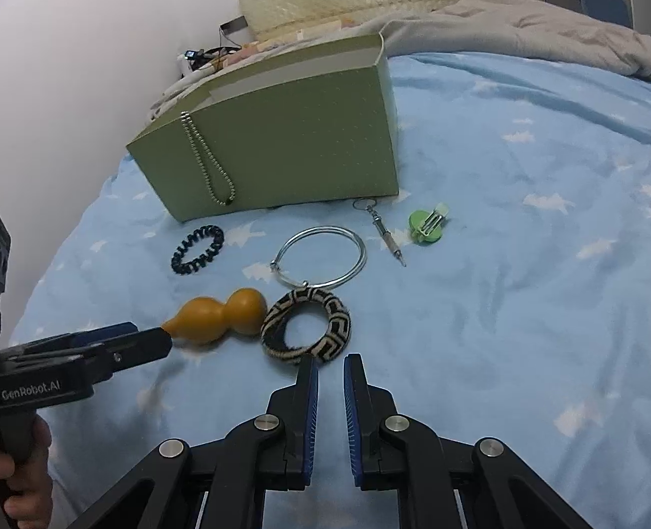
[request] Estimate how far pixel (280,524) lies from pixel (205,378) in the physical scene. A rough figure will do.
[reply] ~10cm
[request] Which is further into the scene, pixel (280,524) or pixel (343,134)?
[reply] pixel (343,134)
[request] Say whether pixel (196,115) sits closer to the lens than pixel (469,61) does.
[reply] yes
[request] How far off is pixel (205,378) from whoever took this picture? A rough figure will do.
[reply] ~16cm
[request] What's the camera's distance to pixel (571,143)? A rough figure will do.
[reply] ~23cm
